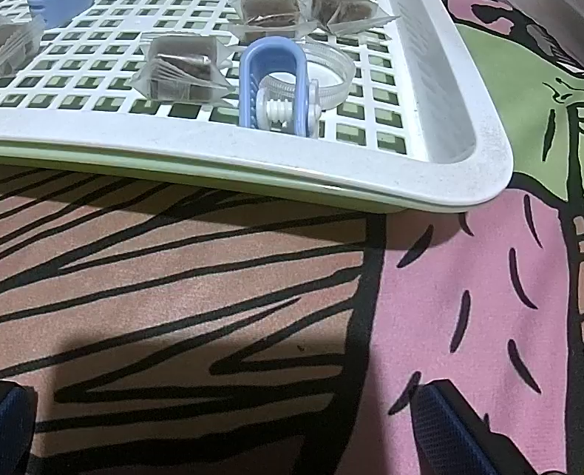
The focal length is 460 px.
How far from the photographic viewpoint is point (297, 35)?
19.5 centimetres

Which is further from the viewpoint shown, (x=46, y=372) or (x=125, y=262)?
(x=125, y=262)

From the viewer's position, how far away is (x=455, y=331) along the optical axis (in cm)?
13.1

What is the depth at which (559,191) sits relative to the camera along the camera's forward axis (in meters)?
0.180

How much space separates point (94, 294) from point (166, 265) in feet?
0.077

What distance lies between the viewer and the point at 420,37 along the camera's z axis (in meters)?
0.205

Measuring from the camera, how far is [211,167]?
116 mm

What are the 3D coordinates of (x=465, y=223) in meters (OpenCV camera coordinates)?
(0.065, -0.005, 0.160)

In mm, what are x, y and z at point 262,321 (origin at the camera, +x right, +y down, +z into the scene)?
(-8, 24, 127)

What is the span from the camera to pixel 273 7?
0.645ft

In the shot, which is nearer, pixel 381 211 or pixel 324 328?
pixel 324 328

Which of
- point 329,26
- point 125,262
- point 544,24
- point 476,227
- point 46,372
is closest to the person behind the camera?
point 46,372

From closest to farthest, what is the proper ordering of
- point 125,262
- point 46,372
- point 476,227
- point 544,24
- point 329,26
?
point 46,372, point 125,262, point 476,227, point 329,26, point 544,24

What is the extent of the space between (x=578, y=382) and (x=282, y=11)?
19.4cm

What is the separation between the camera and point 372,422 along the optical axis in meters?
0.112

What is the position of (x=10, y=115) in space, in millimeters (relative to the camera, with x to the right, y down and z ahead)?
(-84, -39, 116)

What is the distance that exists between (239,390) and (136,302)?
0.131ft

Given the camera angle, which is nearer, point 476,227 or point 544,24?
point 476,227

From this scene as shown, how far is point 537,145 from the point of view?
0.650 ft

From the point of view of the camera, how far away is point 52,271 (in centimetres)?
12.8

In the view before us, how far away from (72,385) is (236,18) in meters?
0.194

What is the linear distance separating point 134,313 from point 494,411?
0.109m
